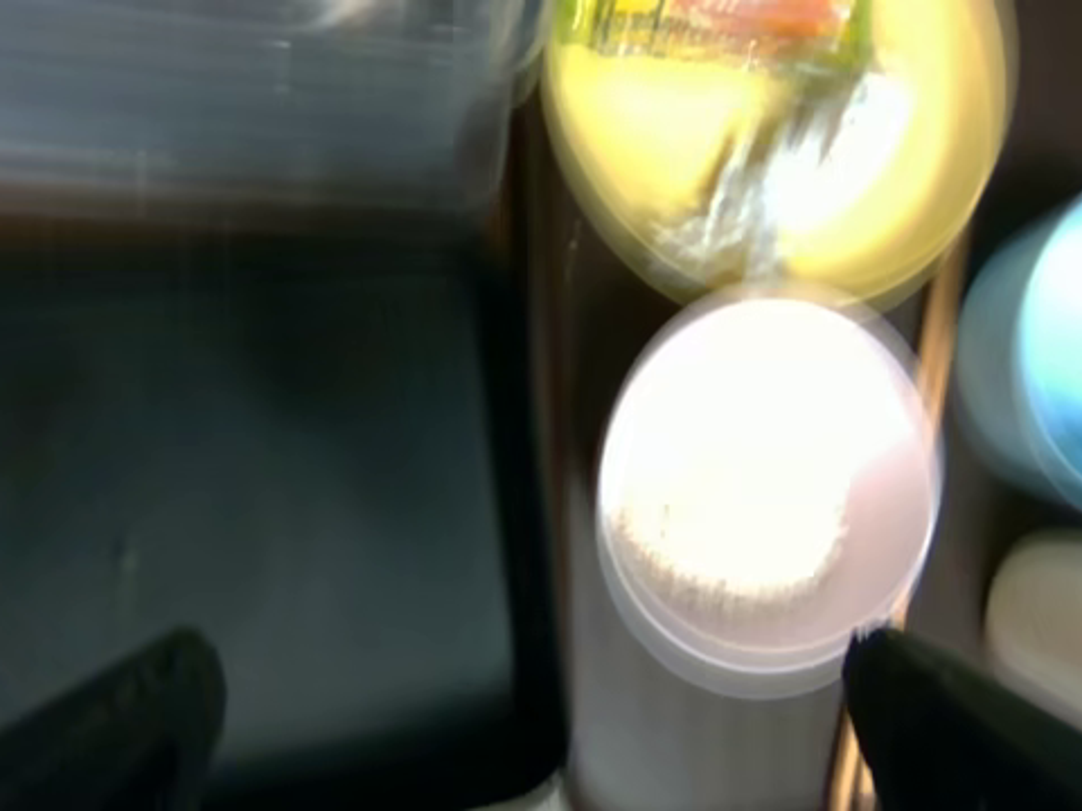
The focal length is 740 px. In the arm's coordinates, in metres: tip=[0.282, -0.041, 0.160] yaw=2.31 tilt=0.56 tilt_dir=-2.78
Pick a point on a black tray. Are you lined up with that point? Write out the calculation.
Black tray: pixel (192, 435)
Where the gripper would land: (421, 530)
Gap right in the image ≈ -0.076 m
Gap up in the image ≈ 0.033 m
Image right, in the arm's axes = (cos(yaw), sin(yaw)) = (cos(2.31), sin(2.31)) = (-0.674, 0.739)
Image up, in the arm's axes = (-sin(yaw), cos(yaw)) = (-0.739, -0.674)
Move = gap right × image right + gap up × image up = -0.076 × (-0.674, 0.739) + 0.033 × (-0.739, -0.674) = (0.027, -0.078) m
Goal = tip + move = (0.282, -0.041) + (0.027, -0.078) = (0.309, -0.119) m
Distance to move = √(0.027² + (-0.078)²) = 0.083 m
Lined up (within 0.02 m)? 0.083 ≥ 0.02, so no
